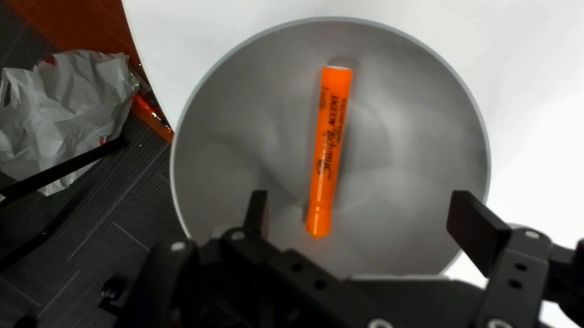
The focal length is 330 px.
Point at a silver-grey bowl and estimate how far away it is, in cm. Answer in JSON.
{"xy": [411, 136], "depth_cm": 22.2}
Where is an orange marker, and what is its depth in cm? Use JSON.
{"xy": [330, 150], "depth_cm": 21.5}
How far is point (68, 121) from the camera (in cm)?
76.9
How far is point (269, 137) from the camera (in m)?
0.228
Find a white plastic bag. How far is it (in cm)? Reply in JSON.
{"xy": [68, 109], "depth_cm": 75.5}
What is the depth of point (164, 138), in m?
1.007
